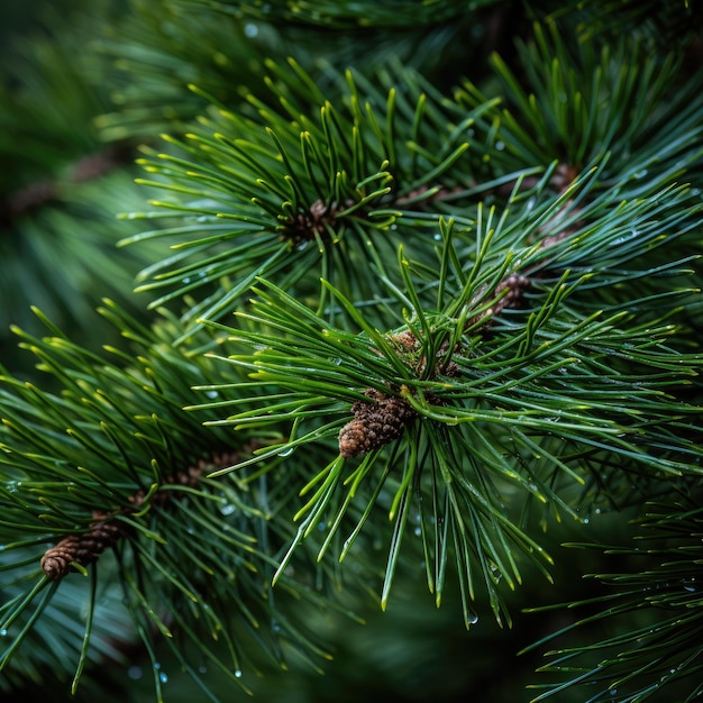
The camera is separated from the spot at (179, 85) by 37.6 cm.
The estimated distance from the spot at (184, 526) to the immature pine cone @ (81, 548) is 2.8 cm.
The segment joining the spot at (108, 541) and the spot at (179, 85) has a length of 17.4 cm.
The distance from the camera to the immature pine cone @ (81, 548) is 27.0 cm.
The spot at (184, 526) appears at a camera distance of 28.3 cm.
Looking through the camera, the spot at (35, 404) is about 28.3 cm away.
